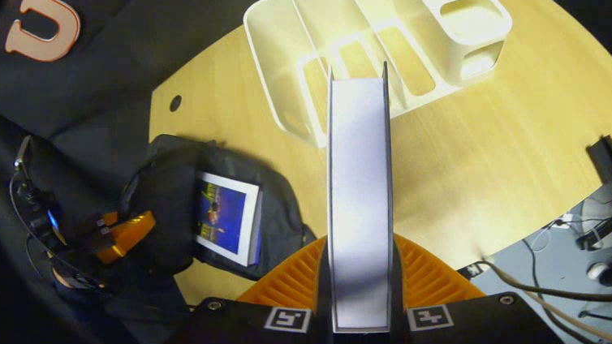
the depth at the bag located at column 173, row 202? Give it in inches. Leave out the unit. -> 15.3
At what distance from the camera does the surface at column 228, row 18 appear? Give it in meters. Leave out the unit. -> 0.549
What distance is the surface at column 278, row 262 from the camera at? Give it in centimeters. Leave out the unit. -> 42.4
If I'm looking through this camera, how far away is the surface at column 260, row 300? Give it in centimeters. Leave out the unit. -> 9.1
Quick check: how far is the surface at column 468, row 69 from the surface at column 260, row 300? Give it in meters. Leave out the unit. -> 0.374
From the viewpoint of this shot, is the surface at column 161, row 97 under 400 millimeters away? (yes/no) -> No.
